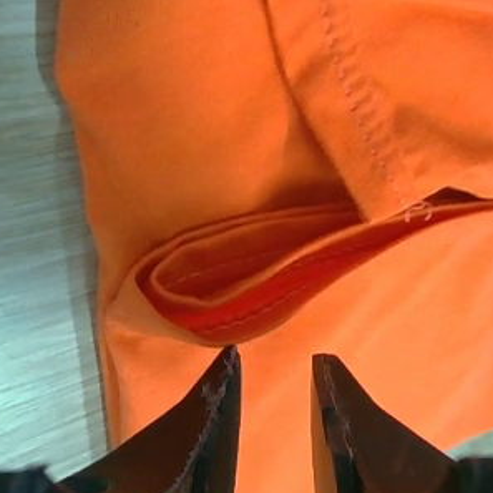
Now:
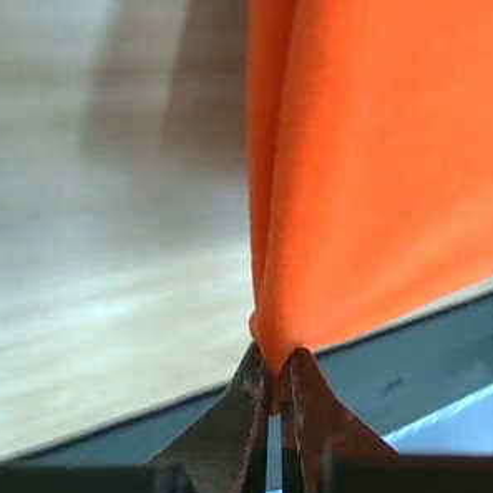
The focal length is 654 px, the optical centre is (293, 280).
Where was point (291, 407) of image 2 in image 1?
on the gripper
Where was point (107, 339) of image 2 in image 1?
out of view
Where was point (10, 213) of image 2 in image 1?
out of view
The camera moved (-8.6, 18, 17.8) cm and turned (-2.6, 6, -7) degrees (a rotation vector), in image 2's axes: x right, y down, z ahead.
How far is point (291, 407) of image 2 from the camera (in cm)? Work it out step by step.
In image 1: it moves with the camera, so can't triangulate
Estimated depth ≈ 10.8 cm
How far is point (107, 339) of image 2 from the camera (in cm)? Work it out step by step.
In image 1: out of view, so can't triangulate
Estimated depth ≈ 17.4 cm
